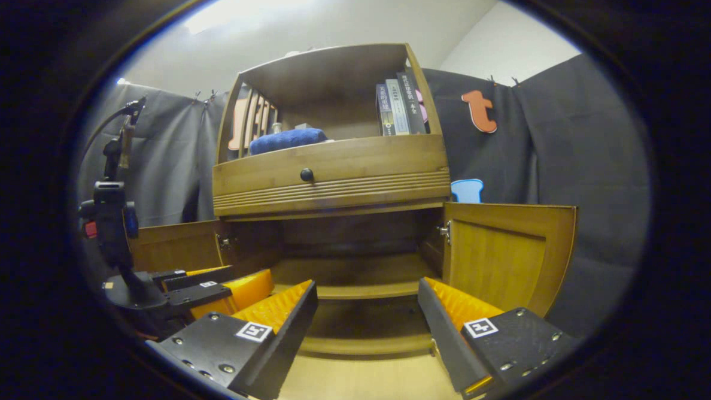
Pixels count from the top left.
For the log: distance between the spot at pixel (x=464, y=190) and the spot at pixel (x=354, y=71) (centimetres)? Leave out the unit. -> 65.9
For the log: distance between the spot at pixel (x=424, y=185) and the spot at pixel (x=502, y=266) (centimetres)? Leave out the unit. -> 20.1
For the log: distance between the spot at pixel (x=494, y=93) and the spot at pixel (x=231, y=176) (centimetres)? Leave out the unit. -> 120.6
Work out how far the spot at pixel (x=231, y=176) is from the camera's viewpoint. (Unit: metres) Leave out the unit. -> 0.358
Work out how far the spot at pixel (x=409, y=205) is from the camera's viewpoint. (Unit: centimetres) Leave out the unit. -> 33.0
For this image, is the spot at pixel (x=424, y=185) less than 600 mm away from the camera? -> Yep.
